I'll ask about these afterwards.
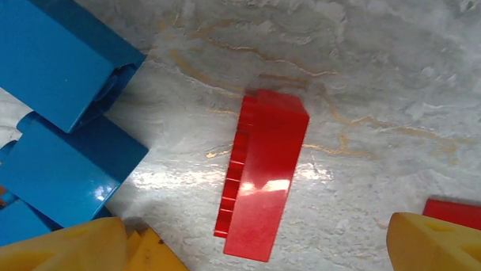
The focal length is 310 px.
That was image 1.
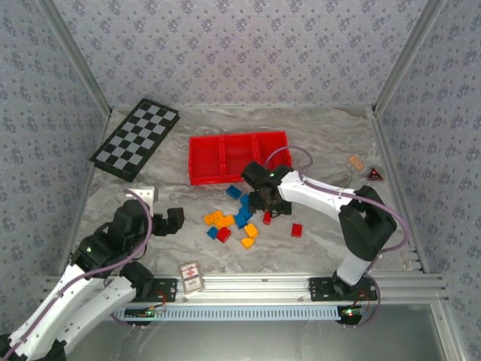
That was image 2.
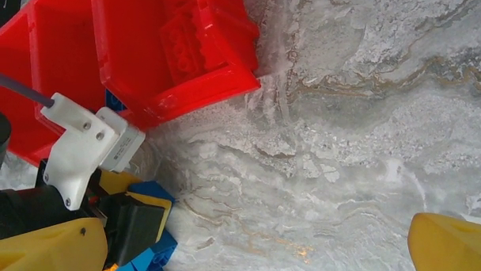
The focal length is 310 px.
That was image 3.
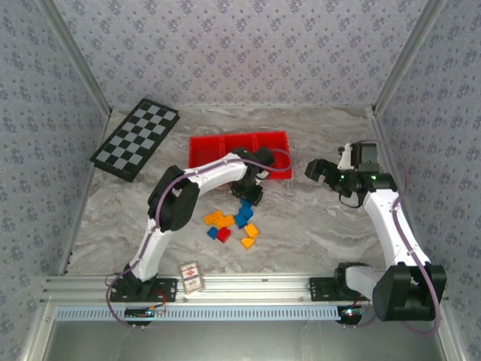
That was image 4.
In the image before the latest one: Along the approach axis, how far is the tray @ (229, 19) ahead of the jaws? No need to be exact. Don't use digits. Seventeen centimetres.
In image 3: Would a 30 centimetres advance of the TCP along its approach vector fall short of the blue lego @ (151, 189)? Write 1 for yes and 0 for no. 0
